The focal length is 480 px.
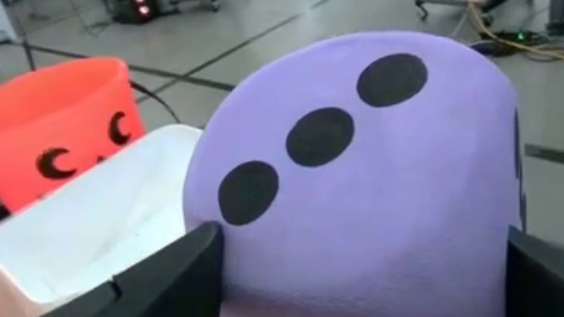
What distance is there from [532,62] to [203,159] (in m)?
2.70

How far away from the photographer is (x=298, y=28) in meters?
3.58

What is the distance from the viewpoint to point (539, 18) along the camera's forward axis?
2853 millimetres

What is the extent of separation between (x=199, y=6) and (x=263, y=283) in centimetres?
497.4

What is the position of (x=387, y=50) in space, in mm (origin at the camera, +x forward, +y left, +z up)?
(108, -24, 25)

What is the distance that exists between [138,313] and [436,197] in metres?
0.05

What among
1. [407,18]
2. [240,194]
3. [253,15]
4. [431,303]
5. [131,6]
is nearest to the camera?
[431,303]

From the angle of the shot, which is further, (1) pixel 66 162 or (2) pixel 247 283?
(1) pixel 66 162

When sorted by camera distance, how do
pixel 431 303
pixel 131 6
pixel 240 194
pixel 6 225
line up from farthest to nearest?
pixel 131 6, pixel 6 225, pixel 240 194, pixel 431 303

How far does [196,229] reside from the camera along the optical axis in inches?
4.07

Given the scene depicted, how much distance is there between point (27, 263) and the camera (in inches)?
15.52

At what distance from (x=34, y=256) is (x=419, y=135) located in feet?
1.29

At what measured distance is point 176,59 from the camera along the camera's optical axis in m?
3.59

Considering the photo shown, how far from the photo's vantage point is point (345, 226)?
9.1cm

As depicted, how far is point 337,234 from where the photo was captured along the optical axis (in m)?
0.09

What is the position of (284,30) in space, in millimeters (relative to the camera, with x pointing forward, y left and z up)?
(3630, -22, 969)

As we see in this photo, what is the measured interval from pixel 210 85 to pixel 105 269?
2.68 metres

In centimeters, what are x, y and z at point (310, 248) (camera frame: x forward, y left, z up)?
(9.3, -0.6, -1.8)

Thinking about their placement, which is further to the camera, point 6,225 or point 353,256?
point 6,225

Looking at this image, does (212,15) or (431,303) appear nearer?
(431,303)

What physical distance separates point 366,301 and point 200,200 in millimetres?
46

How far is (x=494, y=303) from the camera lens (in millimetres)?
86

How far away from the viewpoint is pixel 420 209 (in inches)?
3.38
